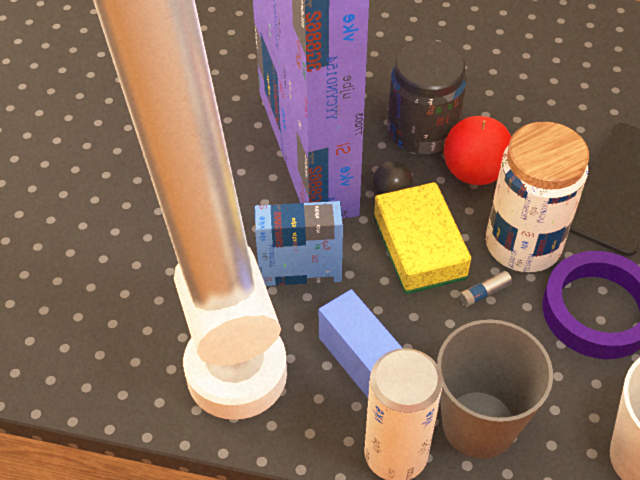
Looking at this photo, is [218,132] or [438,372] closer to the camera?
[218,132]

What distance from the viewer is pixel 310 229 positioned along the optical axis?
0.861 m

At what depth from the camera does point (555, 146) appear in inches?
33.35

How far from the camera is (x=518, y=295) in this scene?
36.26 inches

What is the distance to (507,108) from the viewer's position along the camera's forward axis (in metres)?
1.064

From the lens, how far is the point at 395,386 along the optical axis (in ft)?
2.346

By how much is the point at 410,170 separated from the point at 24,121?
0.415m

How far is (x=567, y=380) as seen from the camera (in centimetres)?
86.8

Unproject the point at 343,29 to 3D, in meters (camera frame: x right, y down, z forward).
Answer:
(0.018, -0.166, 0.775)

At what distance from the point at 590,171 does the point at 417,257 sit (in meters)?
0.225

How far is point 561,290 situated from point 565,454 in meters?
0.151

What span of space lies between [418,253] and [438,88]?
165mm

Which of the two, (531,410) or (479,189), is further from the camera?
(479,189)

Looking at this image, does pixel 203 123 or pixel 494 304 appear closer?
pixel 203 123

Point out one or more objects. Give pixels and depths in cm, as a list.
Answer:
- ball [392, 177]: 95.8 cm
- box [299, 242]: 87.6 cm

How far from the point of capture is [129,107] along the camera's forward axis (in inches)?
22.70

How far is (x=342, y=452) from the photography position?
0.828 m

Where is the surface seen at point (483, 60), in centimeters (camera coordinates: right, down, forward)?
(18.4, -20.2, 110.8)
